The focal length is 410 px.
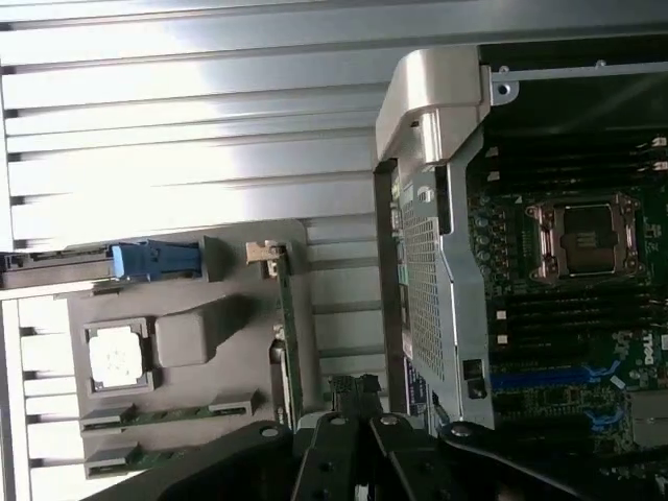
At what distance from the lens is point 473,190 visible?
356mm

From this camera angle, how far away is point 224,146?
37.1cm

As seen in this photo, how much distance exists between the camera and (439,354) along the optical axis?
23.6 centimetres

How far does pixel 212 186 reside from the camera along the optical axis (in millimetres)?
371

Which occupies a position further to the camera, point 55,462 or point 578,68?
point 55,462

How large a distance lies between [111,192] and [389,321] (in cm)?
27.6

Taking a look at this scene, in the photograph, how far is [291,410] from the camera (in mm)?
292

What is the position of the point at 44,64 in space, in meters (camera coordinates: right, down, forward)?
(-0.266, -0.176, 0.374)

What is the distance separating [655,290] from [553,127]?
0.551 feet

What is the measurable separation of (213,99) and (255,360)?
238 millimetres

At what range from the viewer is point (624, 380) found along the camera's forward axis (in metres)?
0.36

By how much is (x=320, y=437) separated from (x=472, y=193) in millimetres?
304

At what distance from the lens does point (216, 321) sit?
260 millimetres

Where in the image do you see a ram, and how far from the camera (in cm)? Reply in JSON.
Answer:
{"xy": [133, 457], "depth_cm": 35.2}

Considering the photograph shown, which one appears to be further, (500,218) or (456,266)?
(500,218)

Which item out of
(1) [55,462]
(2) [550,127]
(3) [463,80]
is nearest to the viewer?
(3) [463,80]

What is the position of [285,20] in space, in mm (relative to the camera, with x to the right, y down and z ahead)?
(-43, -215, 372)

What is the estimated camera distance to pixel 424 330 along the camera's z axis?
0.890 ft
